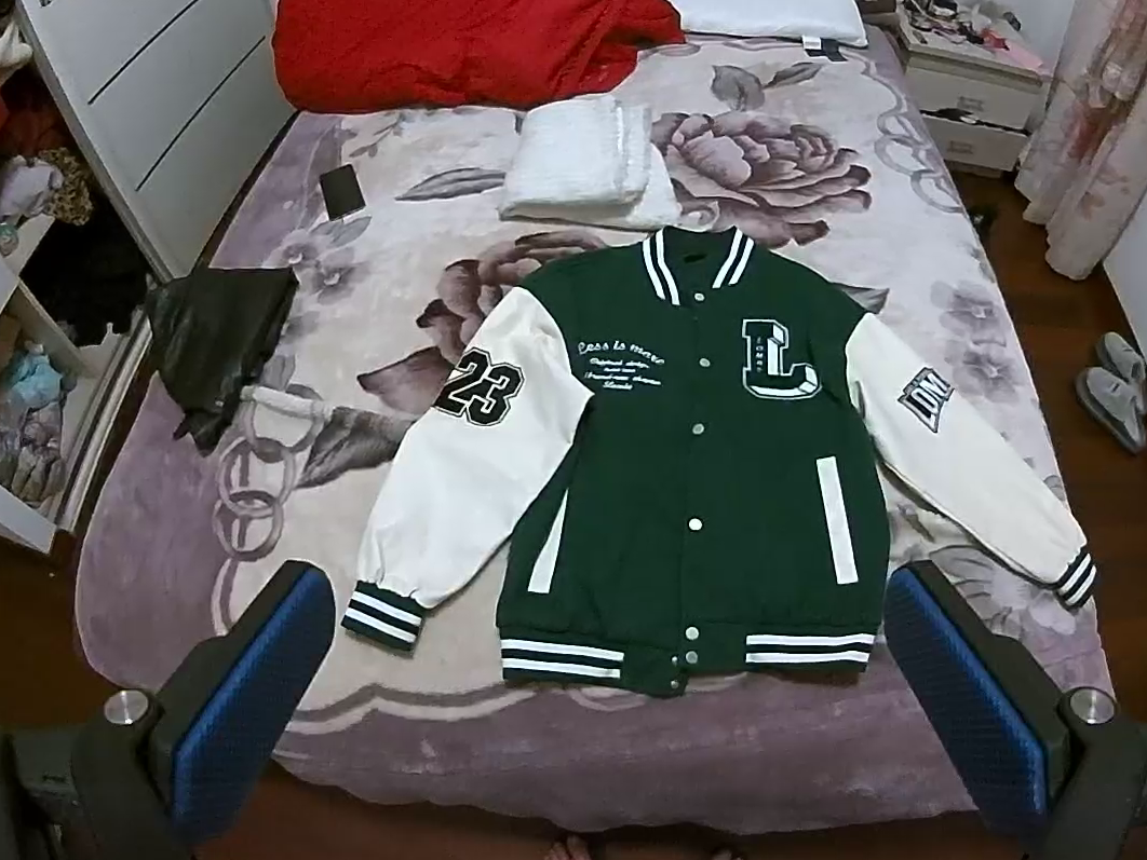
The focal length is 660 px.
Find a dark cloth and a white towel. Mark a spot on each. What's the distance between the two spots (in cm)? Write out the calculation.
Dark cloth: pixel (216, 324), depth: about 91.9 cm
White towel: pixel (589, 163), depth: about 110.0 cm
Difference across the image: about 65.1 cm
Depth difference = 110.0 - 91.9 = 18.1 cm
Distance = sqrt(difference across the image^2 + depth difference^2) = sqrt(65.1^2 + 18.1^2) = 67.6 cm
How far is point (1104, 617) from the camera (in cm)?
110.0
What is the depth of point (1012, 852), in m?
0.840
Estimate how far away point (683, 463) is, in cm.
83.1
